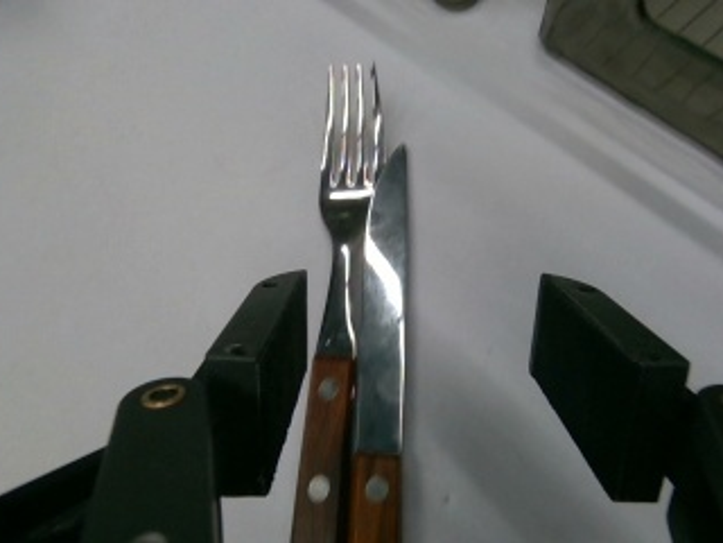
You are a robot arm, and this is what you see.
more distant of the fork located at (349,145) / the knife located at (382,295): The fork.
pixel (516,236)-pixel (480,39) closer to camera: Pixel (516,236).
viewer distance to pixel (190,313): 16.9 centimeters.
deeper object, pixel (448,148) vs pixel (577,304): Pixel (448,148).
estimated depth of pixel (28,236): 19.3 centimeters.
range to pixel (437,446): 14.0 centimeters.
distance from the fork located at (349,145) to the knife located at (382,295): 6.3 centimeters.
